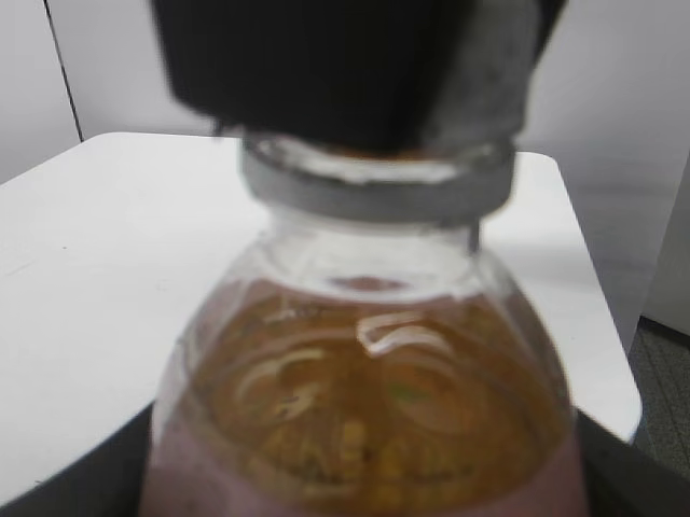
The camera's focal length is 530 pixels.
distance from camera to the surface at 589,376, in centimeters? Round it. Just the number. 29
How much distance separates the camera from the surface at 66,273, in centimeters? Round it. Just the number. 39
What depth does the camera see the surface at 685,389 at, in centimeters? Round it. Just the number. 109
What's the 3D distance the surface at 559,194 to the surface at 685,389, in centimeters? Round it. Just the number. 85
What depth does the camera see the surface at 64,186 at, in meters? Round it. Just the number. 0.52
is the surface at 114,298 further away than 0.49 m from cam no
